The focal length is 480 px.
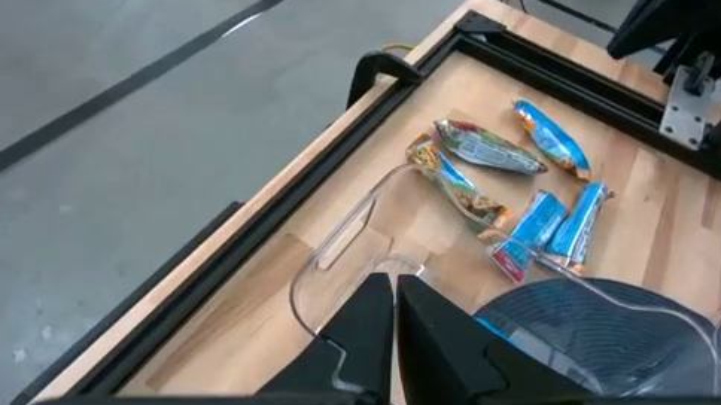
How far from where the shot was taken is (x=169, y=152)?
1.571 m

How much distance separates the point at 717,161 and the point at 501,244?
13.75 inches

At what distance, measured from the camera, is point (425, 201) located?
1.626ft

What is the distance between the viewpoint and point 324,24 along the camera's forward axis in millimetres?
2179

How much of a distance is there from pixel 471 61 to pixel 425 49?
6.6cm

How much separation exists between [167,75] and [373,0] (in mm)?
1097

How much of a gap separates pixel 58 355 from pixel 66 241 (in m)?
0.331

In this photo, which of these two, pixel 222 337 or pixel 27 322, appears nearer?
pixel 222 337

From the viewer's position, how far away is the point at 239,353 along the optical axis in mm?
367

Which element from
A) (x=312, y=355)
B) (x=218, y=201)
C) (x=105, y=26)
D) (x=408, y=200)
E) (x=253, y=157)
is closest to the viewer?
(x=312, y=355)

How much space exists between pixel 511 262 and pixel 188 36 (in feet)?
6.213

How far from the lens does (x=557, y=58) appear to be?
67.2cm

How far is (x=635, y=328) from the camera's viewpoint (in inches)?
17.20

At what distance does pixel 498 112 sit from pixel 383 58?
0.159 meters

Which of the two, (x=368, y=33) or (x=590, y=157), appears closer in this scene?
(x=590, y=157)

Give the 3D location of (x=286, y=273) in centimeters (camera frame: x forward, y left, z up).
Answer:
(41.8, 6.4, -6.2)

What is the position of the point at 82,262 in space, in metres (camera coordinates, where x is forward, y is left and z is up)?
(1.280, 0.753, -0.164)

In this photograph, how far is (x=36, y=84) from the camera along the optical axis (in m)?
1.669

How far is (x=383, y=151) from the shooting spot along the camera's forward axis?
531 millimetres

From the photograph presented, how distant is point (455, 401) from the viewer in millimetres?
64

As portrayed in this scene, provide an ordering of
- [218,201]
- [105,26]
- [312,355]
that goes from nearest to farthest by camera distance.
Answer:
[312,355]
[218,201]
[105,26]

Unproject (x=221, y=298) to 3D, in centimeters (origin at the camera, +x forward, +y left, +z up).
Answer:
(39.2, 11.5, -7.9)
